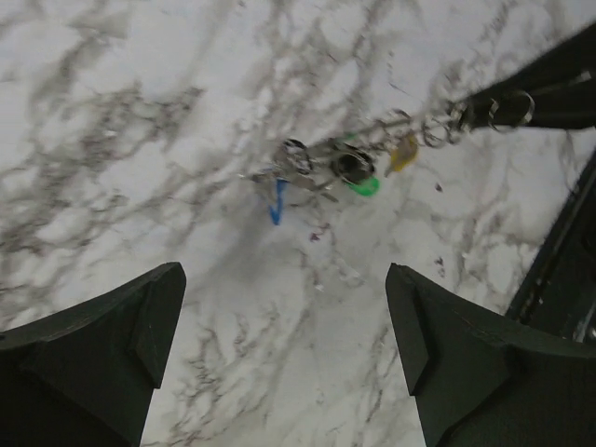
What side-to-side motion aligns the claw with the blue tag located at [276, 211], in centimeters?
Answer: Left 1.6 cm
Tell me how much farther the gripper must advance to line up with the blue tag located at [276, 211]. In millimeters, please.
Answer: 145 mm
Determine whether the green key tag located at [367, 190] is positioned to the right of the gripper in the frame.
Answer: Yes
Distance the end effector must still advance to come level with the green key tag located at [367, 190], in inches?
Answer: 7.1 in
